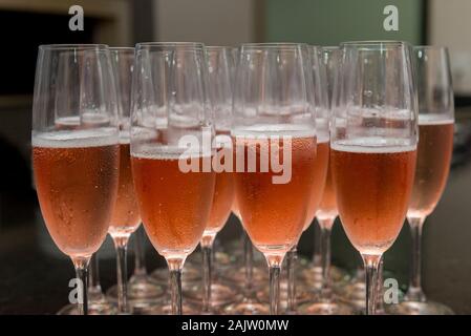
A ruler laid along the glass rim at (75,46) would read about 0.05 metres.
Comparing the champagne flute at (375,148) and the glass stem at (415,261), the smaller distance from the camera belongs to the champagne flute.
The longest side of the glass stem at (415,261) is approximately 0.07 metres.
